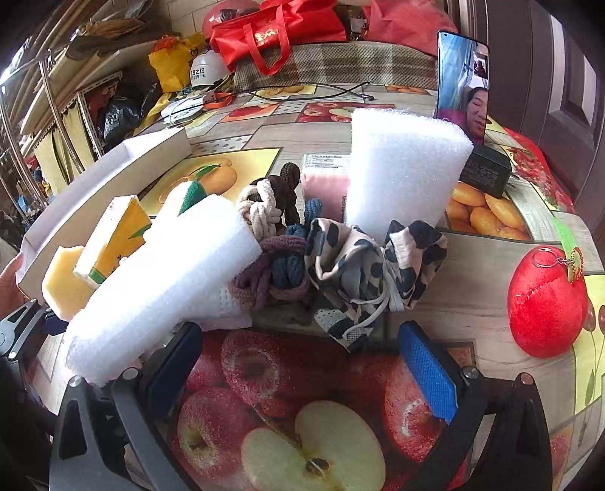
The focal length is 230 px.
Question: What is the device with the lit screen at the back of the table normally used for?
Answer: It is normally used for making calls, sending messages and viewing content.

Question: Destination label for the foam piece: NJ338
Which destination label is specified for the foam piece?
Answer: NJ338

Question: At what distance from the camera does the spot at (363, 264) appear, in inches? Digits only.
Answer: 3.3

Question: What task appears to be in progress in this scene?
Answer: Sorting or packing assorted items

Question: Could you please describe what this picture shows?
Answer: A two-jawed gripper faces a table with a fruit-patterned covering, on which white foam pieces, bundles of cord, patterned fabric, a red fruit-shaped ornament and a propped-up phone are placed, with red bags in the background.

